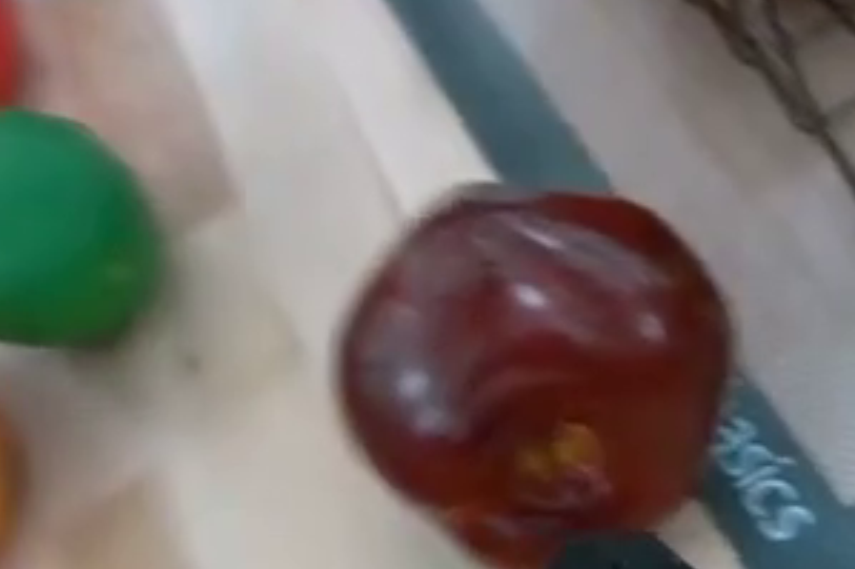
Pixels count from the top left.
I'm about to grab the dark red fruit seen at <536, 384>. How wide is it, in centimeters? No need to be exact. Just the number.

7

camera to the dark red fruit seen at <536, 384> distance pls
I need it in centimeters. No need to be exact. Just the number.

16

